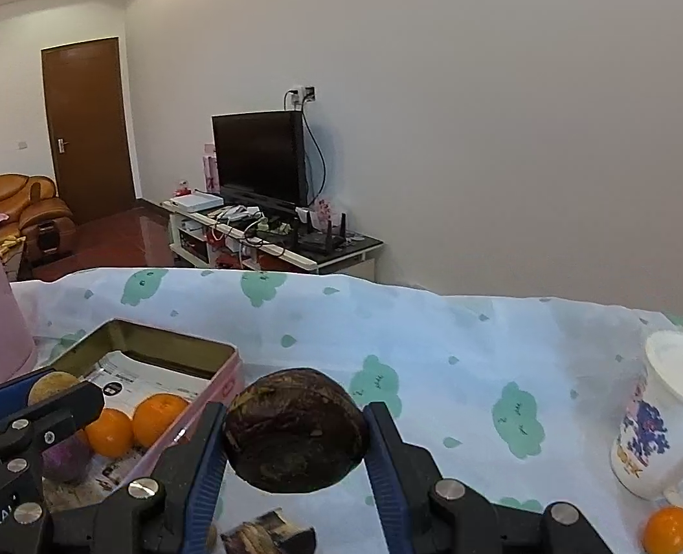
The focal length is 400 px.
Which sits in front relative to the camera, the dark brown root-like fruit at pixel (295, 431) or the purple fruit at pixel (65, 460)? It looks like the dark brown root-like fruit is nearer.
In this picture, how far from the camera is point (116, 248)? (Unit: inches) 116.8 inches or so.
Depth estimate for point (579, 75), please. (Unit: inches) Maybe 36.0 inches.
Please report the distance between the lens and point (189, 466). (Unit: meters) Somewhere near 0.077 meters.
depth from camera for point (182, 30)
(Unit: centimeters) It's roughly 241.7 centimeters from the lens.
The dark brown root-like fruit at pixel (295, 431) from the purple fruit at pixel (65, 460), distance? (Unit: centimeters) Somewhere around 21.0 centimeters.
